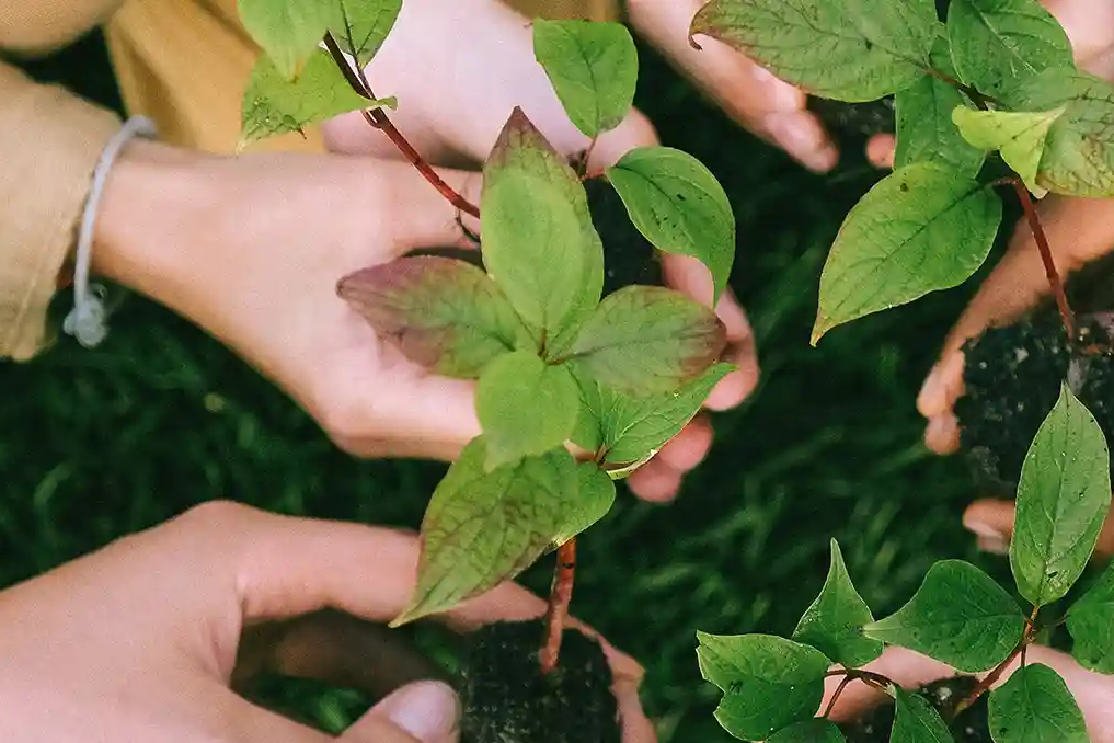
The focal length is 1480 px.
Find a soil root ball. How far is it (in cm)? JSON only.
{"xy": [1033, 390], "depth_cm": 35.7}
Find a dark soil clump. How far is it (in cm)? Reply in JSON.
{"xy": [533, 729], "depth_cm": 33.6}
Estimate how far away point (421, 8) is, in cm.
39.7
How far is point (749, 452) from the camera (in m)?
0.447
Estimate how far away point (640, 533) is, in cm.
44.3
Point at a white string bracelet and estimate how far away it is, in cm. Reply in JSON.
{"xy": [82, 288], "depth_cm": 40.1}
